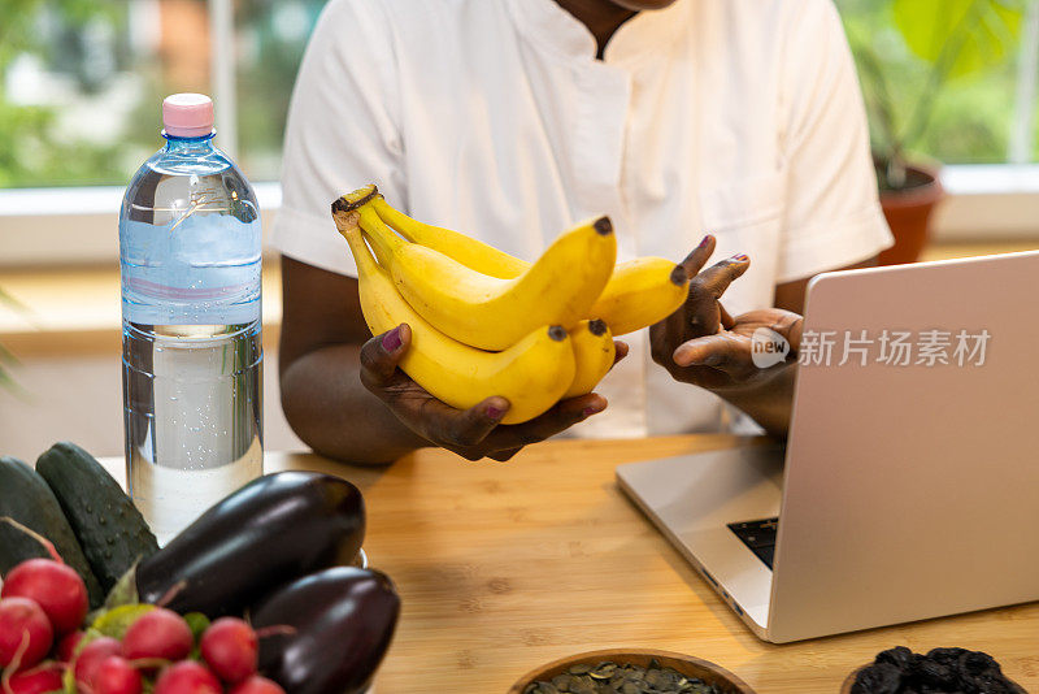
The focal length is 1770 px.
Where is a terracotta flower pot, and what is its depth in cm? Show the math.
Pixel: (911, 215)
Endpoints: (895, 264), (925, 168)
Span in pixels = √((925 - 895)² + (264 - 168)²) = 101 px
Physical span ≈ 12.7 cm
Depth = focal length · physical span / span in pixels = 1770 · 12.7 / 101 = 222.6 cm
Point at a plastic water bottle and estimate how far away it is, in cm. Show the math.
Pixel: (190, 324)
Endpoints: (174, 534), (190, 94)
Span in pixels = √((190 - 174)² + (534 - 94)²) = 440 px
Physical span ≈ 32.8 cm
Depth = focal length · physical span / span in pixels = 1770 · 32.8 / 440 = 131.9 cm
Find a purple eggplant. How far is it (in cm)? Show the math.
Pixel: (257, 542)
Endpoints: (138, 594), (361, 498)
Span in pixels = √((361 - 138)² + (594 - 498)²) = 243 px
Physical span ≈ 13.2 cm
Depth = focal length · physical span / span in pixels = 1770 · 13.2 / 243 = 96.1 cm
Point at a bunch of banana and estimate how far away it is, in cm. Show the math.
Pixel: (501, 306)
Endpoints: (359, 277), (673, 311)
Span in pixels = √((673 - 359)² + (311 - 277)²) = 316 px
Physical span ≈ 18.9 cm
Depth = focal length · physical span / span in pixels = 1770 · 18.9 / 316 = 105.9 cm
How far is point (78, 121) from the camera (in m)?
2.391
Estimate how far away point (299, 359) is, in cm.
152.1
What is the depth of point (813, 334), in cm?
102.9
